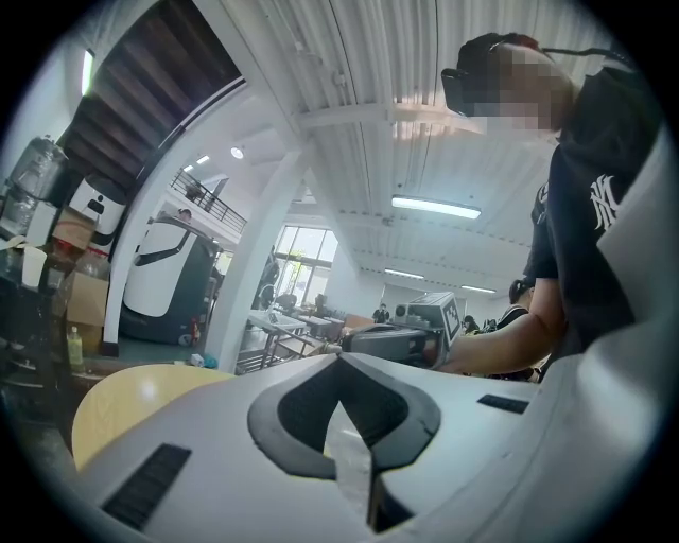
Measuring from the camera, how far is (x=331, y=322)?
10.207 ft

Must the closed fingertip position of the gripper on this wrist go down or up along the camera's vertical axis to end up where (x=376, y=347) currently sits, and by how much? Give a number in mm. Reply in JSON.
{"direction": "down", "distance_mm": 27}

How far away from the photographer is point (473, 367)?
20.2 centimetres

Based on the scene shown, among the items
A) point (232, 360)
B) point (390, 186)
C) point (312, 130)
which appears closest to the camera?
point (232, 360)

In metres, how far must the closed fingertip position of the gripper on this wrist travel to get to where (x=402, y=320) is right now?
0.160

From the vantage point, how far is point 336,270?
599.0cm

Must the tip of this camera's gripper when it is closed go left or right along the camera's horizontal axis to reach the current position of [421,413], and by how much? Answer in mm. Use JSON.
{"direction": "right", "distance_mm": 26}

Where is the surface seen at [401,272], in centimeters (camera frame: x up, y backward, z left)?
(0.3, -455.0, -184.1)

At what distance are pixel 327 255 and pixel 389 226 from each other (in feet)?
13.253

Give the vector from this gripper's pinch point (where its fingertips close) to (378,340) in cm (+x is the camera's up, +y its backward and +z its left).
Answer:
(-2.1, -5.2, -3.4)

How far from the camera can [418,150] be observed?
1.412 m

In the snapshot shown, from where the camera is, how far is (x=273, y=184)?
1.454 metres

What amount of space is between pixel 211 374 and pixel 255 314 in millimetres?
1090

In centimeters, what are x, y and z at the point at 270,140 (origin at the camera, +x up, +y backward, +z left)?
(413.5, -396.1, 216.2)

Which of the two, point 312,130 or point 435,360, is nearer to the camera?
point 435,360

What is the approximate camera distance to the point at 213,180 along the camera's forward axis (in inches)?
219.58

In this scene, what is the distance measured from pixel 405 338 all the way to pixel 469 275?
5.342 metres

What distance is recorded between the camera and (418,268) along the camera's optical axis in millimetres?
4459

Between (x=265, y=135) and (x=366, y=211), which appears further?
(x=265, y=135)

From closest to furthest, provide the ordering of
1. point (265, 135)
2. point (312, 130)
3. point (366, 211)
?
point (312, 130), point (366, 211), point (265, 135)

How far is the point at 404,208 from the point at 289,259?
16.865 feet

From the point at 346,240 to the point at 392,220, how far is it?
168.5cm

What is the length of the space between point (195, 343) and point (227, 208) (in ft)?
22.049

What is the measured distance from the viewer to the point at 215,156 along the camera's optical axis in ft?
14.812

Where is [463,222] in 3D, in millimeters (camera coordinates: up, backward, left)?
(828, -2203, -2047)

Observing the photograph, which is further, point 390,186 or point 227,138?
point 227,138

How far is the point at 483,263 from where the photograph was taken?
3138 mm
